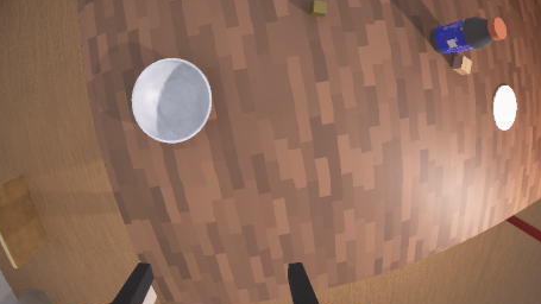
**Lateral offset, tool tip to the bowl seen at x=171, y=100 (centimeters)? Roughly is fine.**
9 cm to the left

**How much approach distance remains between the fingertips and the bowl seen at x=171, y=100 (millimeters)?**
approx. 269 mm

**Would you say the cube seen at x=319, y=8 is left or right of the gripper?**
right

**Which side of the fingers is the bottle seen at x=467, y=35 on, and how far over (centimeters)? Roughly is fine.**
32 cm to the right

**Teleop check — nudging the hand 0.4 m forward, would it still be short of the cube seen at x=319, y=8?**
no

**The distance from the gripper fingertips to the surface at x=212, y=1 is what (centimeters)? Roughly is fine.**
approx. 36 cm

